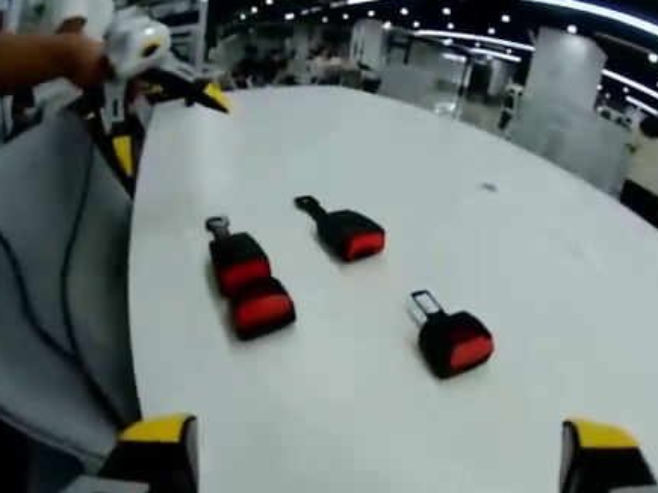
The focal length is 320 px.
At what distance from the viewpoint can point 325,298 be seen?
29.3 centimetres

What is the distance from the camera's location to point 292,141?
28.62 inches

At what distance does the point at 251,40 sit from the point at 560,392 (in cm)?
657.7

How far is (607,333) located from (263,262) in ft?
1.303

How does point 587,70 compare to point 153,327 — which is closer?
point 153,327

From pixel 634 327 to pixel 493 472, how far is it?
0.327 metres

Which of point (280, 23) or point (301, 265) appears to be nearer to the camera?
point (301, 265)

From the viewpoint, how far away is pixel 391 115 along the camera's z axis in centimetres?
113.9

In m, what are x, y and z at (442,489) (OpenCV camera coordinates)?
(0.068, 0.151, 0.148)

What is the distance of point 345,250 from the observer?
332 mm

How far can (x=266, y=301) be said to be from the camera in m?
0.244

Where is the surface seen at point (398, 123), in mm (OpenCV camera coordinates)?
(225, -425, 1016)

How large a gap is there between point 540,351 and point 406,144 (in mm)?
656

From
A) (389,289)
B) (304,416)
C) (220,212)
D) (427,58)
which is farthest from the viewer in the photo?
(427,58)

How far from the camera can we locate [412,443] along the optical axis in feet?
0.581

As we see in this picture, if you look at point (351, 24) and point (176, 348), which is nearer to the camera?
point (176, 348)

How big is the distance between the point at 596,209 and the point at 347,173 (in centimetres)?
67.1

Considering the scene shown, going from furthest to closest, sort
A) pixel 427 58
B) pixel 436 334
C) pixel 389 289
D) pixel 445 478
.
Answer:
pixel 427 58 → pixel 389 289 → pixel 436 334 → pixel 445 478

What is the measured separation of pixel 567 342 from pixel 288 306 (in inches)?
11.17

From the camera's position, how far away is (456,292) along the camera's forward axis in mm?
310

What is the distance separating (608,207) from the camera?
66.4 centimetres

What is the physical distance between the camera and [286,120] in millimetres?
935

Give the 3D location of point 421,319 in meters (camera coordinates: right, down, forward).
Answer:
(0.083, 0.066, 0.276)
